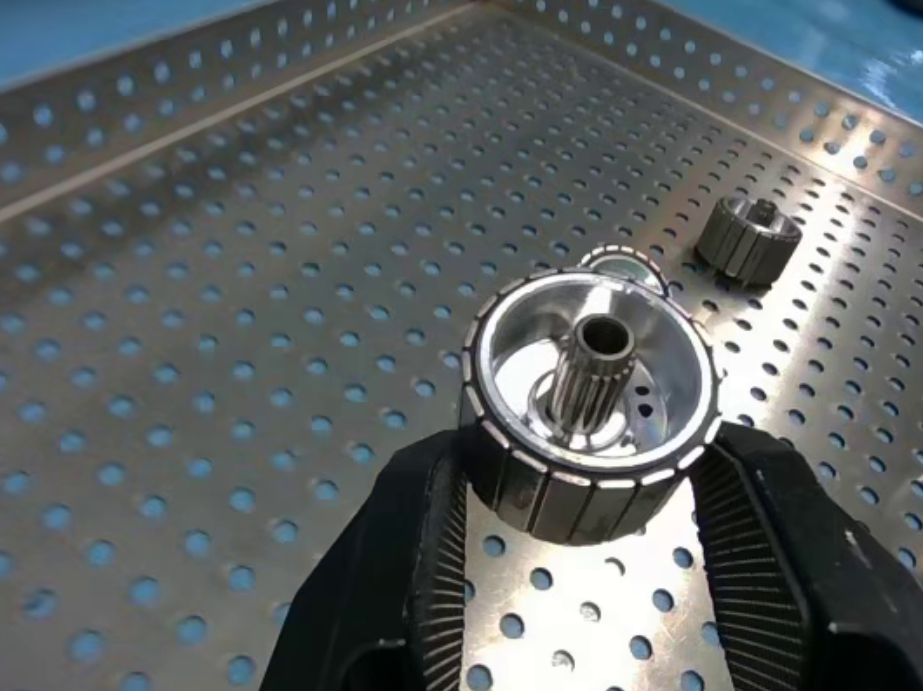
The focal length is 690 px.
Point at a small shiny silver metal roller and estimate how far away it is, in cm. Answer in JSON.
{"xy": [591, 404], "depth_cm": 9.2}
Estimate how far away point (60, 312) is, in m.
0.215
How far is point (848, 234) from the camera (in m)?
0.345
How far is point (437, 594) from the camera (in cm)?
7.5
